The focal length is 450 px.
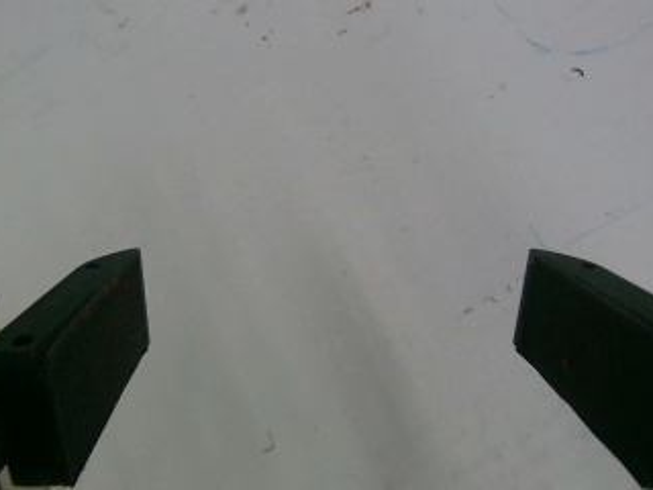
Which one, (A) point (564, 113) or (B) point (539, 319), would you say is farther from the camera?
(A) point (564, 113)

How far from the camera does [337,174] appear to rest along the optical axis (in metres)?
0.217

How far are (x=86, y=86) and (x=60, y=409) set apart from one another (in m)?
0.223

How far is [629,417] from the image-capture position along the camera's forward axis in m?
0.077

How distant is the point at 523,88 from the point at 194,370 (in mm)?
206

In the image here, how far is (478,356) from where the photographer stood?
0.196 meters

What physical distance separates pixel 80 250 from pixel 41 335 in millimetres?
172

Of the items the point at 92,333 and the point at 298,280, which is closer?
the point at 92,333

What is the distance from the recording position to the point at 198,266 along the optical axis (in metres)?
0.208

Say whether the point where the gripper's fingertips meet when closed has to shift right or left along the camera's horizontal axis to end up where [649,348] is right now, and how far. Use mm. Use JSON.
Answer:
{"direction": "right", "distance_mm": 51}

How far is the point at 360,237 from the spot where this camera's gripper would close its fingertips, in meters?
0.099

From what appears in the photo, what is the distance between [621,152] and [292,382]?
18.4 cm

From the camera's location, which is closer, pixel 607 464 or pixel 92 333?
pixel 92 333

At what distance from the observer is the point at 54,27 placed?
0.239m

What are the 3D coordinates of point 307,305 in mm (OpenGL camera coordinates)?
(-9, -28, -203)

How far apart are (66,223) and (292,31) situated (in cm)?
15.5

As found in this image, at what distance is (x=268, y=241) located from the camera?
0.210 meters

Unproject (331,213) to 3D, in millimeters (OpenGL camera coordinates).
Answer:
(2, 15, -212)

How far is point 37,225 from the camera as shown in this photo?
0.214 m

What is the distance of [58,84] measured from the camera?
0.759 ft

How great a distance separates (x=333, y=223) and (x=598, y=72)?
0.487 ft

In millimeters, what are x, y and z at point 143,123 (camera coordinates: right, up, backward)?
(-96, 64, -225)

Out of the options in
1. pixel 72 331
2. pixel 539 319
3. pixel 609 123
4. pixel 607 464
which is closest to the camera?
pixel 72 331

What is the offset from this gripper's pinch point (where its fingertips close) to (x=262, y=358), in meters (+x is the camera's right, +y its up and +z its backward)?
(-0.028, -0.044, -0.085)

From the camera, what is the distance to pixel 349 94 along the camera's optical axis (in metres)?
0.226

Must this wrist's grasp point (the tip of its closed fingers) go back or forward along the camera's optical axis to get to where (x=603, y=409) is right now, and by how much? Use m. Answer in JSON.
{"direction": "back", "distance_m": 0.031}

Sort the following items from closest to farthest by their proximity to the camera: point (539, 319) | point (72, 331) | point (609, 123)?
point (72, 331) < point (539, 319) < point (609, 123)
